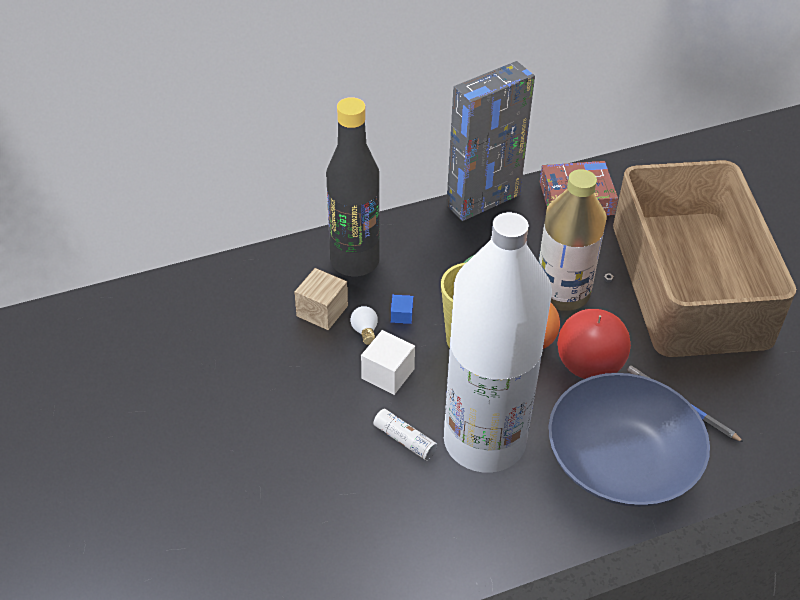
The estimated depth of the cube at (321, 298) from the camera is 4.1 ft.
As far as I can tell, the bottle at (573, 241) is 4.0 ft from the camera.
The box at (488, 139) has a depth from the camera of 4.3 ft.
The camera sees pixel (319, 598) at a depth of 3.4 ft.
The estimated depth of pixel (215, 175) from the camera is 7.8 ft.
The z-distance from the camera to pixel (619, 37) is 8.9 ft.
